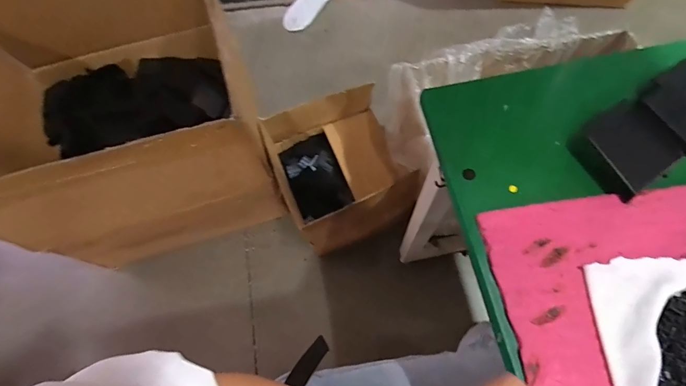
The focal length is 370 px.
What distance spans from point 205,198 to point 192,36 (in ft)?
1.77

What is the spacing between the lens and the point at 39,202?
0.70 m

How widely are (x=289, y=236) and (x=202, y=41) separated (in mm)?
674

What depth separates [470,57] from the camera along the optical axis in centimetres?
83.1

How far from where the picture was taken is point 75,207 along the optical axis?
765 mm

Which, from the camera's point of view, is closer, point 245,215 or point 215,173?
point 215,173

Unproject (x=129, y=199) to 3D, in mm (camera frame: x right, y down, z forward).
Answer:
(-468, 15, 846)

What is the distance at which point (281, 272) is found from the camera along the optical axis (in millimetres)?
1103

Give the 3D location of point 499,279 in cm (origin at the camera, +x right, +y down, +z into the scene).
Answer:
(12.7, 7.0, 29.6)

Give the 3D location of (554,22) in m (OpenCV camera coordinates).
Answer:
(0.727, -0.584, 1.260)

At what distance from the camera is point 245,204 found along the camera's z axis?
3.304 ft

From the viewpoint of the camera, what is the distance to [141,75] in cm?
109.2

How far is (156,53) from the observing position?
108.3 cm

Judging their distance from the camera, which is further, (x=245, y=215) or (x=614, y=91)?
(x=245, y=215)

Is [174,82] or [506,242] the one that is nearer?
[506,242]

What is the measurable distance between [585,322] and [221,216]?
0.92 metres

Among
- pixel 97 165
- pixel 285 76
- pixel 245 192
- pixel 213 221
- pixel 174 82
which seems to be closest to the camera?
pixel 97 165

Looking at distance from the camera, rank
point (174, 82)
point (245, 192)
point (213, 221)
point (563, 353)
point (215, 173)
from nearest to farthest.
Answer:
point (563, 353) < point (215, 173) < point (245, 192) < point (213, 221) < point (174, 82)

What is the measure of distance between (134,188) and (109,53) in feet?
1.37

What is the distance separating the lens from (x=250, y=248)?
44.75 inches

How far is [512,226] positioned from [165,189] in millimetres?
780

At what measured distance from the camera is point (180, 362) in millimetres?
295

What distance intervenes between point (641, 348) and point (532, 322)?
7.4cm
